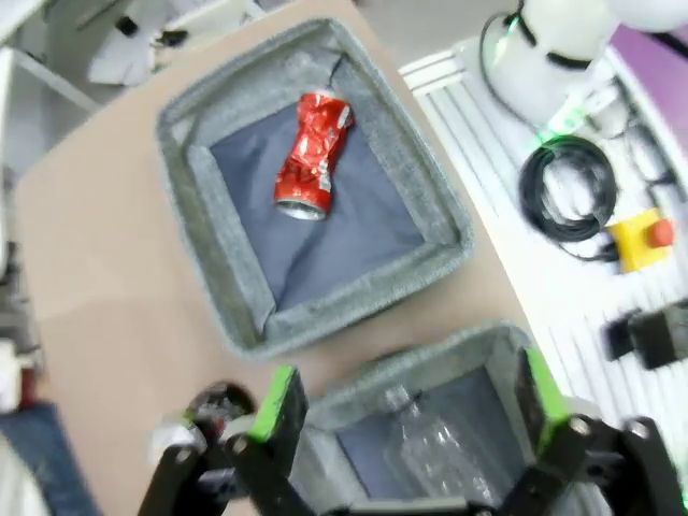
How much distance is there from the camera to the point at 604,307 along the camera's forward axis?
0.468 meters

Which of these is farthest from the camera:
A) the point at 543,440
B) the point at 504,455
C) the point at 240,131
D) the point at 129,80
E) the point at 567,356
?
the point at 129,80

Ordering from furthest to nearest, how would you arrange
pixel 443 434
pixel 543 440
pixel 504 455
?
pixel 504 455
pixel 443 434
pixel 543 440

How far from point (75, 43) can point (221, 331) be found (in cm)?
227.0

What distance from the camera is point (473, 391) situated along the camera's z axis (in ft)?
1.126

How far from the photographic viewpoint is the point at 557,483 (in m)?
0.066

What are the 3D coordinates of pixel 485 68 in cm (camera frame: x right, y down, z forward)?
(21.3, -29.5, 51.0)

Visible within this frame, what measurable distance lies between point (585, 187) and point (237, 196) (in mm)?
466

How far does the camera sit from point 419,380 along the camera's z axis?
0.334 m

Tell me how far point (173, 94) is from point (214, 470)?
483 mm

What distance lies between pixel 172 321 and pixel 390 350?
237mm

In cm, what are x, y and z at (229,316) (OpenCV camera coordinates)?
(-9.8, 4.5, 32.4)

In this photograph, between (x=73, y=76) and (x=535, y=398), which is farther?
(x=73, y=76)

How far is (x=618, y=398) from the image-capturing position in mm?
445

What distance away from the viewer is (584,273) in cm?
47.9

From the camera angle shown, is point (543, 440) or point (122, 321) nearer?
point (543, 440)

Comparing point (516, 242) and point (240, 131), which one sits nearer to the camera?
point (240, 131)

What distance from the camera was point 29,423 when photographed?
403 millimetres

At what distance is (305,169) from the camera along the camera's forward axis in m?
0.351

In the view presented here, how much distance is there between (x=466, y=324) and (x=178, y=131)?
361 millimetres

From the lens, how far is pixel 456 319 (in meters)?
0.364

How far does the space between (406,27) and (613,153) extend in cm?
108.4

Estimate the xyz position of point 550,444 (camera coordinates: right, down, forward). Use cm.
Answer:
(5.1, 4.5, 8.0)
